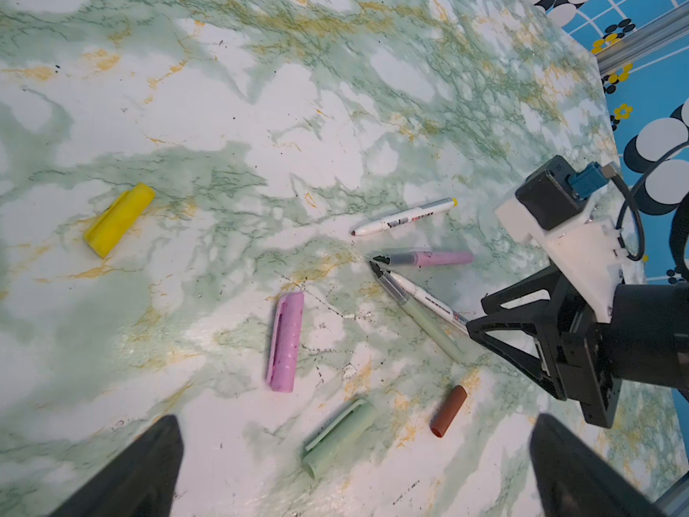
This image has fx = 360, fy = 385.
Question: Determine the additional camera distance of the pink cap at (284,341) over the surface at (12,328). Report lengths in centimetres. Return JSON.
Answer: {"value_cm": 6.2}

